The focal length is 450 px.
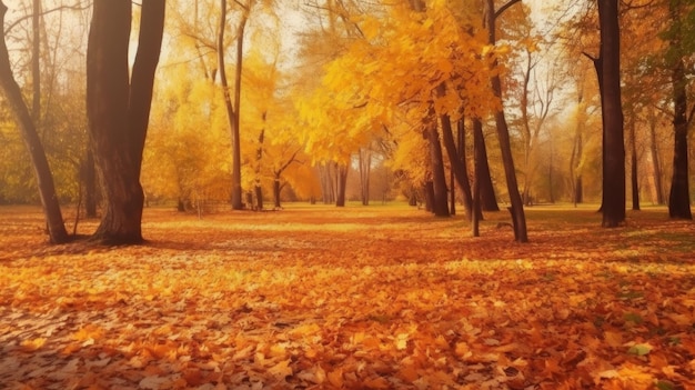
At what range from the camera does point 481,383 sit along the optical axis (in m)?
2.86

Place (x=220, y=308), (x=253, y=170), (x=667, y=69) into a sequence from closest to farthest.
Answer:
(x=220, y=308) → (x=667, y=69) → (x=253, y=170)

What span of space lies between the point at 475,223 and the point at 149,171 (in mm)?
19724

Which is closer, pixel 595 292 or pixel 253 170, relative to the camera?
pixel 595 292

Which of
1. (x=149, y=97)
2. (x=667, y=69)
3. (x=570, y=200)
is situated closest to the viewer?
(x=149, y=97)

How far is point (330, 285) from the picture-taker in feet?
20.4

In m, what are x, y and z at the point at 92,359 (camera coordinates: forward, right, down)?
(3.46, -1.95, 1.26)

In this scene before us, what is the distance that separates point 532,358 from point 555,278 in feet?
10.3

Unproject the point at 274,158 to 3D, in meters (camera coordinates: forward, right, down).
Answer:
(34.53, -5.54, -2.79)

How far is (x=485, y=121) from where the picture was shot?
26188 millimetres

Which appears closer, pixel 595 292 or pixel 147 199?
pixel 595 292

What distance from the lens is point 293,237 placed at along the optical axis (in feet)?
42.9

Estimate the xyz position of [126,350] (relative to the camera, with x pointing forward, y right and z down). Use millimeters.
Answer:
(3615, -1767, 1240)

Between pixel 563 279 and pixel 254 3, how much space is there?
69.1ft

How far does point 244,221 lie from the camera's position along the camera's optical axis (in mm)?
19656

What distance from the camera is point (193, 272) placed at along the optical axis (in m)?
7.28

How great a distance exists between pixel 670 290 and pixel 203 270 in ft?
21.0

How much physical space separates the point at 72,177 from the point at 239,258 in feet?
51.3

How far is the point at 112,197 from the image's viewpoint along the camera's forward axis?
9.88 m

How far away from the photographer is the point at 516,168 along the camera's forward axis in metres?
40.4

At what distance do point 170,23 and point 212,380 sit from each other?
25.0 m

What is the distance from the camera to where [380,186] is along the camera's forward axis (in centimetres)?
7712

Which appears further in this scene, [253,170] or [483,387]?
[253,170]
